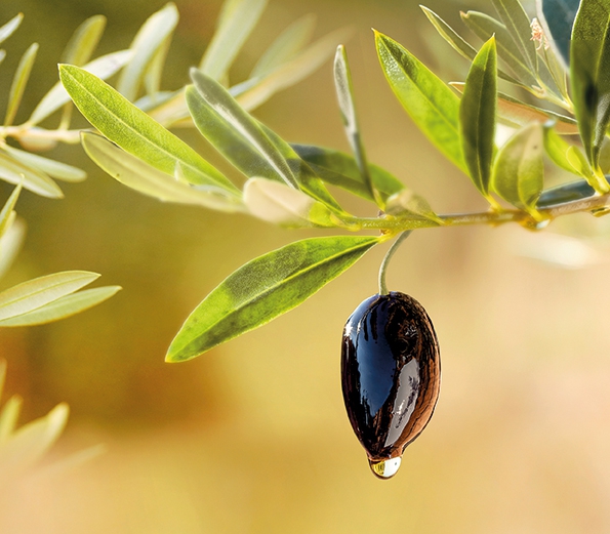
- the green leaf located at (265, 291) physical width: 0.008 m.
- required jaw opening for the black olive located at (389, 375): 0.014 m.
- dist the black olive located at (389, 375) to the green leaf located at (265, 291): 0.022 m.
- length of the olive stem located at (388, 260): 0.011 m.
- the green leaf located at (265, 291) actual length: 0.034 m.
- real length of the black olive located at (389, 375): 0.027 m.
